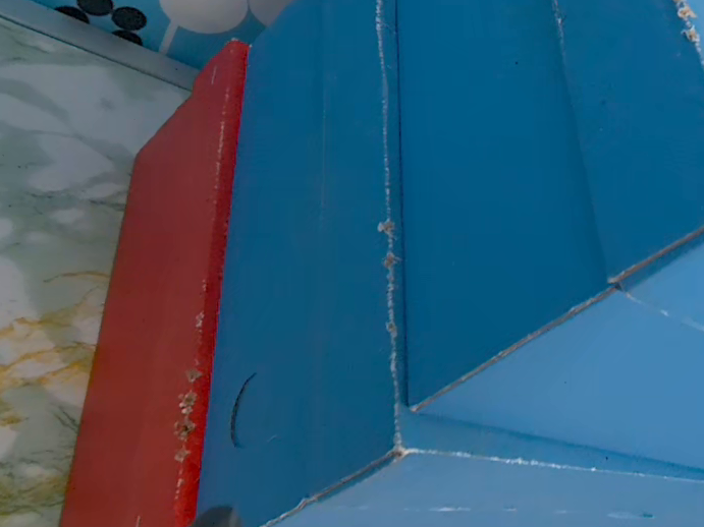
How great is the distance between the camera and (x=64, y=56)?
49.2 cm

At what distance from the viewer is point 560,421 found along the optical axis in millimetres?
218

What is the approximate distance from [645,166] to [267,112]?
0.755 ft

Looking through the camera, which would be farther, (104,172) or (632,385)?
(104,172)

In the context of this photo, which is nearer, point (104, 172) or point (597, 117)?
point (597, 117)

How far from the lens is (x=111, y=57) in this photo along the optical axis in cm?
52.4

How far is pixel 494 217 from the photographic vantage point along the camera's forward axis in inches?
7.54

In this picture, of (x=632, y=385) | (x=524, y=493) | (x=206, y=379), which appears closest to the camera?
(x=632, y=385)

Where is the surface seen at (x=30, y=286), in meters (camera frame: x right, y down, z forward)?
(-0.154, 0.006, 0.427)

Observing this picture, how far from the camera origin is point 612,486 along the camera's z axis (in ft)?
0.87

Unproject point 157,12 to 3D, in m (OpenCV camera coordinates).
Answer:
(-0.128, -0.169, 0.527)

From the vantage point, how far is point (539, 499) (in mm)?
258

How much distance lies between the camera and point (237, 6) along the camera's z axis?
0.53 metres

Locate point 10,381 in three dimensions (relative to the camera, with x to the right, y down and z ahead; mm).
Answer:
(-150, 47, 403)

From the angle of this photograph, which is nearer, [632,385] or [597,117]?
[597,117]

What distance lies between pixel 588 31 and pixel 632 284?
72 millimetres

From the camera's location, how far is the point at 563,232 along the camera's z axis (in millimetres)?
166

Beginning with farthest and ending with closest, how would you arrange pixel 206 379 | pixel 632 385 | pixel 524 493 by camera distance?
pixel 206 379 → pixel 524 493 → pixel 632 385

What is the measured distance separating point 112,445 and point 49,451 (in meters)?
0.05

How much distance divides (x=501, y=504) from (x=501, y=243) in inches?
4.40

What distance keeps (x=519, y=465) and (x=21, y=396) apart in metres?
0.27

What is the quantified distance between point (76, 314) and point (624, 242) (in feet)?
1.14

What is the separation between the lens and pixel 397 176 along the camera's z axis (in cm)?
24.2
